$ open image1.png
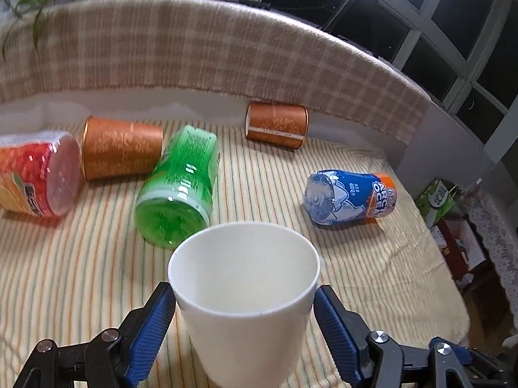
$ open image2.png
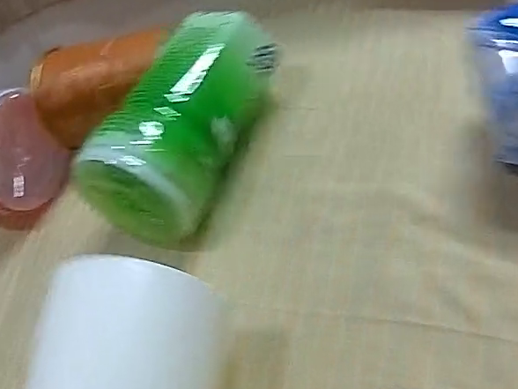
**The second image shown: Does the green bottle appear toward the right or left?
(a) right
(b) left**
(b) left

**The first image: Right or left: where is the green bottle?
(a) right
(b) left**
(b) left

